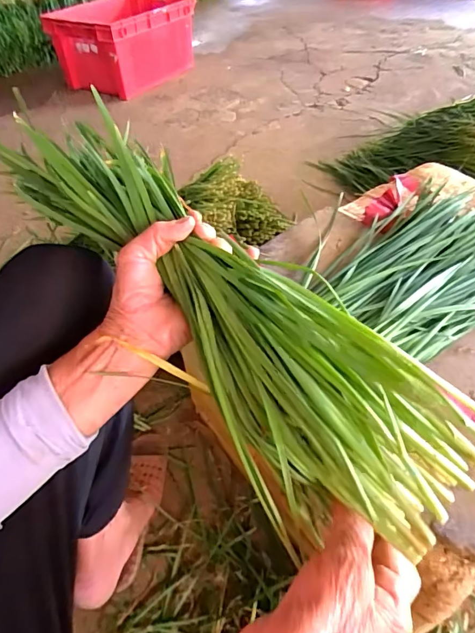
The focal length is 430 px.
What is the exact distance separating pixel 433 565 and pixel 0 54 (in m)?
2.62

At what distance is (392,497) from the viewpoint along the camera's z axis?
237 millimetres

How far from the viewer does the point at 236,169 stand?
0.84 meters

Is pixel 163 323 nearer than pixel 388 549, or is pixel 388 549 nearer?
pixel 388 549

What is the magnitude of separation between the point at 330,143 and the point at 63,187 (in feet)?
4.06

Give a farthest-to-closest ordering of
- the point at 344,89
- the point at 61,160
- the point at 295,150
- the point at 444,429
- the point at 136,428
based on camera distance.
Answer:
the point at 344,89, the point at 295,150, the point at 136,428, the point at 61,160, the point at 444,429

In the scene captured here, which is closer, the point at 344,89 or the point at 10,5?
the point at 344,89

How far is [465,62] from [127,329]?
8.035 feet

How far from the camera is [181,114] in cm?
168.0

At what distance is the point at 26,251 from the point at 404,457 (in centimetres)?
34.2

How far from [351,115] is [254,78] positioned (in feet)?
2.03

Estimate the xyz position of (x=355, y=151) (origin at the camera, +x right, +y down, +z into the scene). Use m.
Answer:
(0.395, -0.550, 1.381)

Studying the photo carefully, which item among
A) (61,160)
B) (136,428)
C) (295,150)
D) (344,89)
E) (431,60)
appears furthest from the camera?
(431,60)

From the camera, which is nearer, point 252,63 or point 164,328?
point 164,328

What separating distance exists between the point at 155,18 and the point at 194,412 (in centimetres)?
171.3

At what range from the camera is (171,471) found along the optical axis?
28.56 inches

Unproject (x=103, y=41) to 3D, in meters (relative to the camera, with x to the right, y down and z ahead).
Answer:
(-0.522, -1.080, 1.593)

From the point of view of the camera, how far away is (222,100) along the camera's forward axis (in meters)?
1.78

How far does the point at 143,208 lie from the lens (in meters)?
0.35

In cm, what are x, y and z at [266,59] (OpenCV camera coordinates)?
(15.4, -136.4, 215.1)

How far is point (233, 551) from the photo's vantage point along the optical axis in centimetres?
64.9

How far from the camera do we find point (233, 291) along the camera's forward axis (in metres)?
0.30

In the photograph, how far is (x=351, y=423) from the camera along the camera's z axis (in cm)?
25.5
